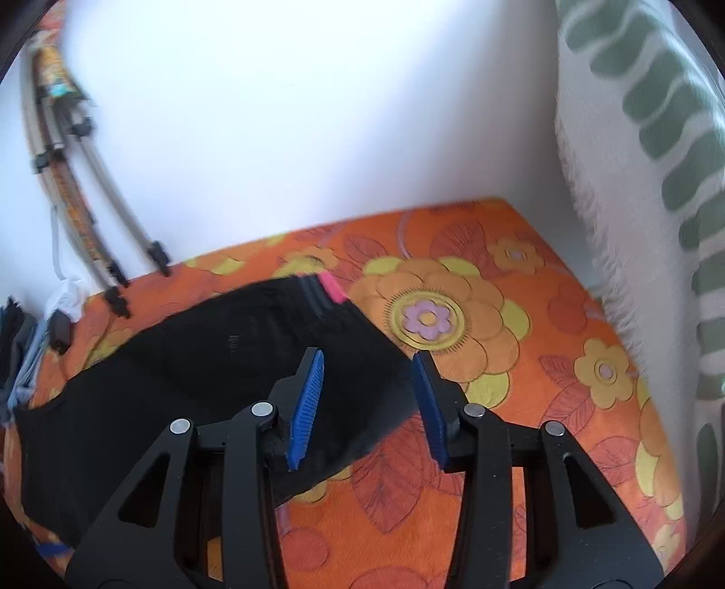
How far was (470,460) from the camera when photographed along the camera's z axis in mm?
63

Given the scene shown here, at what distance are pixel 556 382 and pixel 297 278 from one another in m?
0.25

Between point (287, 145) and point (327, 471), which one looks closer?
point (327, 471)

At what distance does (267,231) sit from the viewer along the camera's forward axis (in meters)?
0.33

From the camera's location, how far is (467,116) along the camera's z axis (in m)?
0.25

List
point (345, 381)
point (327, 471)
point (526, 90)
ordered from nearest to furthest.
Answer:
point (327, 471), point (345, 381), point (526, 90)

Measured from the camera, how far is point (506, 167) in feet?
0.98

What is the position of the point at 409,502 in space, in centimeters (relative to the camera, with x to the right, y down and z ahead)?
(2.9, 13.4, 13.4)

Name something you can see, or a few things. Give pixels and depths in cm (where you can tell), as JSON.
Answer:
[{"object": "bright white wall", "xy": [295, 136], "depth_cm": 25.0}, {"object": "green-and-white patterned curtain", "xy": [671, 181]}, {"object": "pink strip", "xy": [334, 287], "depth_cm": 25.7}, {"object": "orange flowered cover", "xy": [521, 326], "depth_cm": 20.9}]

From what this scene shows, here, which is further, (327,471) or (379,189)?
(379,189)

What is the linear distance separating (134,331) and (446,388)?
358 millimetres

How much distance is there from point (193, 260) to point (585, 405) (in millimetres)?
460

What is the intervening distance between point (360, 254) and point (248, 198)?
5.72 inches

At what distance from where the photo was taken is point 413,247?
0.957 feet

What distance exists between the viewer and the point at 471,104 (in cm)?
24.1

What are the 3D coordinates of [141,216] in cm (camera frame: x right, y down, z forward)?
(-27.9, -9.0, 26.4)

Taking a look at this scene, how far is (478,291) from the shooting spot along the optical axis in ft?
0.79

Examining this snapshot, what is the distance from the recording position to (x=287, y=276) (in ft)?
0.87
